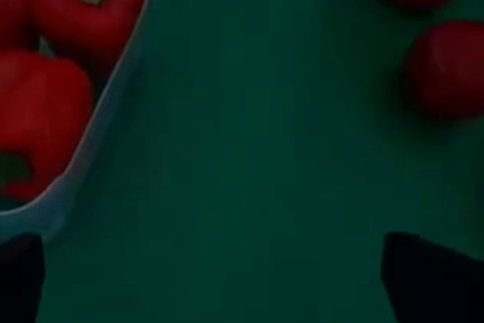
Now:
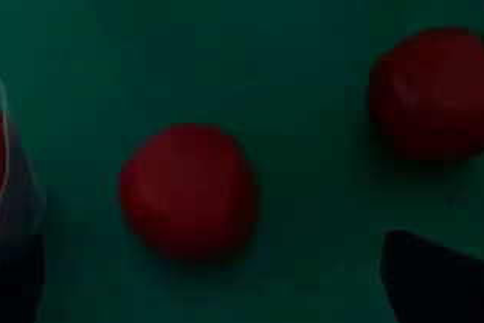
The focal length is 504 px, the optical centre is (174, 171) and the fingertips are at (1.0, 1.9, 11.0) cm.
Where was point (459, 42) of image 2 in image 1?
out of view
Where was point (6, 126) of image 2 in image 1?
out of view
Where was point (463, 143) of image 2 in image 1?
[462, 108]
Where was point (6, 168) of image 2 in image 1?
[138, 20]
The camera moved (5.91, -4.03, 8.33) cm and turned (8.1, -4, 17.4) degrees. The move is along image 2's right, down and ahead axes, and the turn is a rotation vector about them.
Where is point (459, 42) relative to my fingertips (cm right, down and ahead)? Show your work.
In image 1: out of view, so can't triangulate
Depth by eye: about 23.0 cm
Right of the camera: about 13.2 cm
Down from the camera: about -5.9 cm
Offset = (right, down, depth) - fingertips = (13.2, -5.9, 23.0) - (1.0, 1.9, 11.0) = (12.2, -7.8, 12.0) cm
Between the fingers? no
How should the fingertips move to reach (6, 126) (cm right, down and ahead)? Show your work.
In image 1: out of view, so can't triangulate
Depth by eye: about 23.6 cm
Right of the camera = (x - centre x) * depth / focal length = (6 - 174) * 23.6 / 504 = -7.9 cm
Down from the camera = (y - centre y) * depth / focal length = (126 - 171) * 23.6 / 504 = -2.1 cm
Offset = (right, down, depth) - fingertips = (-7.9, -2.1, 23.6) - (1.0, 1.9, 11.0) = (-8.9, -4.0, 12.6) cm
Between the fingers? no
